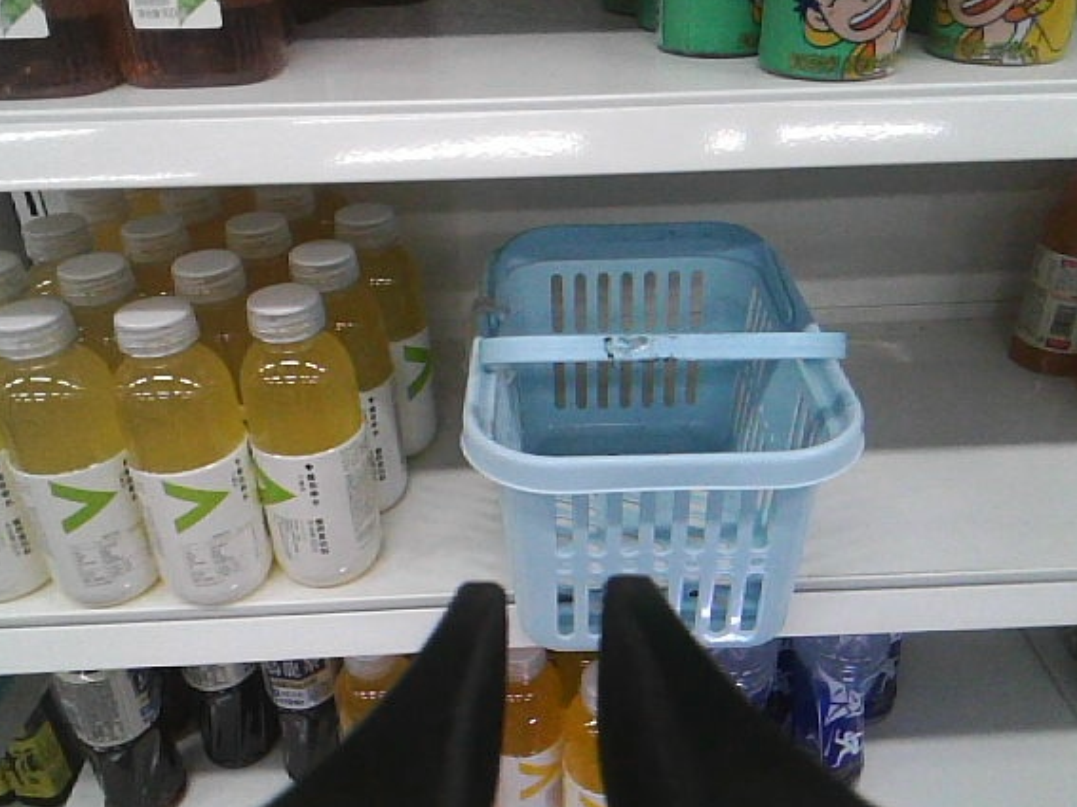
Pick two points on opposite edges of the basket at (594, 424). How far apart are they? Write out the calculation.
True size ≈ 18.1 cm
Endpoints: (466, 393), (825, 482)
Size in pixels = sqrt((825 - 466)^2 + (482 - 393)^2) = 370 px
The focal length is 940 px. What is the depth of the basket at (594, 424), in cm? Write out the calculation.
Distance from the camera = focal length * true size / size in pixels = 940 * 18.1 / 370 = 46.0 cm
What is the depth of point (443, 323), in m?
0.841
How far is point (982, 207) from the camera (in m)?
0.817
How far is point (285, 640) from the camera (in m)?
0.569
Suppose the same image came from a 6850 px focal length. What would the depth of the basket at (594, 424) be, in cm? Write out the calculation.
Distance from the camera = focal length * true size / size in pixels = 6850 * 18.1 / 370 = 335.1 cm
